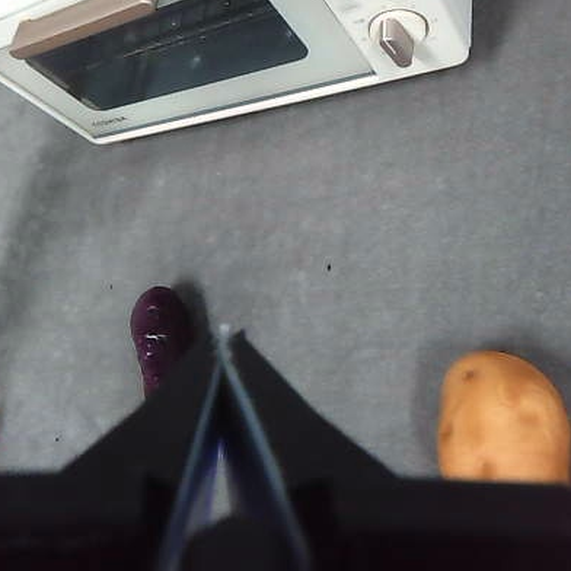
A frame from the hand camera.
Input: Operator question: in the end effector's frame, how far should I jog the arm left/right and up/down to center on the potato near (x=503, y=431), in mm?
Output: right 136 mm, then down 143 mm
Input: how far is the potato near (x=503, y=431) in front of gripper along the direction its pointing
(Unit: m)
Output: around 0.150 m
